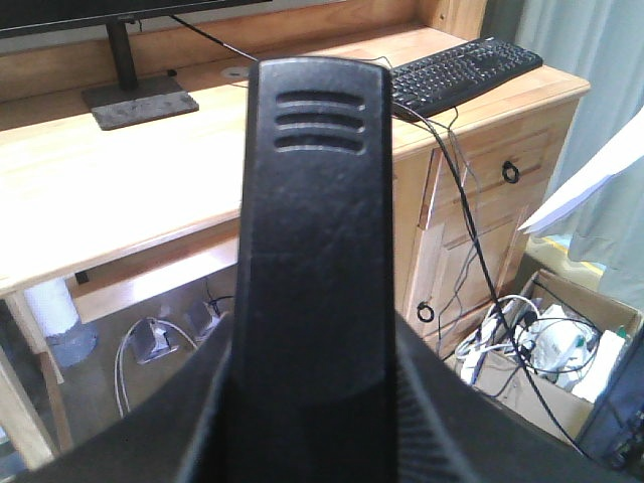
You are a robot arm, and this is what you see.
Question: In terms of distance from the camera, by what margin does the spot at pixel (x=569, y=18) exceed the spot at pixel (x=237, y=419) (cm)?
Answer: roughly 129.9cm

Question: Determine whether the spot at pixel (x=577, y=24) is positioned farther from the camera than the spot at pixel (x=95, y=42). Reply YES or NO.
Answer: YES

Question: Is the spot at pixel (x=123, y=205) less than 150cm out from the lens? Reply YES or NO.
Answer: YES

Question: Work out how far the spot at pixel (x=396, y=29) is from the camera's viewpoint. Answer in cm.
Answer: roughly 128.5cm

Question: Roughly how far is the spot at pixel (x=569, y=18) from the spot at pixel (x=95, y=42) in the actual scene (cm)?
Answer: roughly 123.6cm

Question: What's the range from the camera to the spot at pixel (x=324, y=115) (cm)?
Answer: roughly 11.0cm

